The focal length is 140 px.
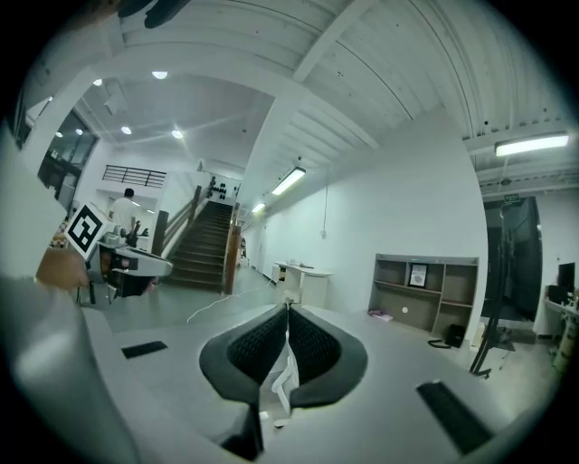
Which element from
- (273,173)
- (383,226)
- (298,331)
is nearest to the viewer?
(298,331)

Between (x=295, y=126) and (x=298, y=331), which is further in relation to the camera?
(x=295, y=126)

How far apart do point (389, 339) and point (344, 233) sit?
1.38m

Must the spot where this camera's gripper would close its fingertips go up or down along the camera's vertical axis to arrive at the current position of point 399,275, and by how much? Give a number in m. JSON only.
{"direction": "down", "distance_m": 0.327}

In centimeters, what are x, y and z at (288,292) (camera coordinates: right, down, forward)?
(-3.6, 79.1, 180.3)

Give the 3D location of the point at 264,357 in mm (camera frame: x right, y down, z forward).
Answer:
(-19, 89, 78)

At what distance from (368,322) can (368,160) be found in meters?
1.92

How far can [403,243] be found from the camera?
1.10 metres

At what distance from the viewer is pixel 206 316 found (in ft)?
4.58

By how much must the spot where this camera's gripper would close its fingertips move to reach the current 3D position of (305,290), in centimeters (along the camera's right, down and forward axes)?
(18.6, 62.3, 148.4)

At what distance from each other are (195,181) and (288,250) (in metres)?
3.42

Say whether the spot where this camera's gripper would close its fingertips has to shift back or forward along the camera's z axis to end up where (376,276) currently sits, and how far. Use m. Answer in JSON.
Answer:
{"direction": "forward", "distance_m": 1.107}

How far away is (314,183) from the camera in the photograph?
2741 mm

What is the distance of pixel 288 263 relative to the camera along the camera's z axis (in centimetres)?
209.2

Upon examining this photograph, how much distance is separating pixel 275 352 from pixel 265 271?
179.53 inches

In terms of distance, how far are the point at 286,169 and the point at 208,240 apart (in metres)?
2.73

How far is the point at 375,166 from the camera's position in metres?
1.47

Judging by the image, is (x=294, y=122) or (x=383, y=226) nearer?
(x=383, y=226)

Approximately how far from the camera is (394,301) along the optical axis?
104.5 centimetres

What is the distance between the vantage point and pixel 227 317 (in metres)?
1.41

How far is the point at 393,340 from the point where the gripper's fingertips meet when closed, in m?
1.13

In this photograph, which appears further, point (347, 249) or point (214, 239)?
point (214, 239)

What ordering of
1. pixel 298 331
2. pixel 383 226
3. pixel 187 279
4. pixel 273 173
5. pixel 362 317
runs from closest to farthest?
1. pixel 298 331
2. pixel 362 317
3. pixel 383 226
4. pixel 187 279
5. pixel 273 173

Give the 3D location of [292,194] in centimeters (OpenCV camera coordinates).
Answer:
(5.3, -111.5, 359.8)

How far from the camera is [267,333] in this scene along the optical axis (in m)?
0.09

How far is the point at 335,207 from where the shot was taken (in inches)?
81.46

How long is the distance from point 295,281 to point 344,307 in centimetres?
83.3
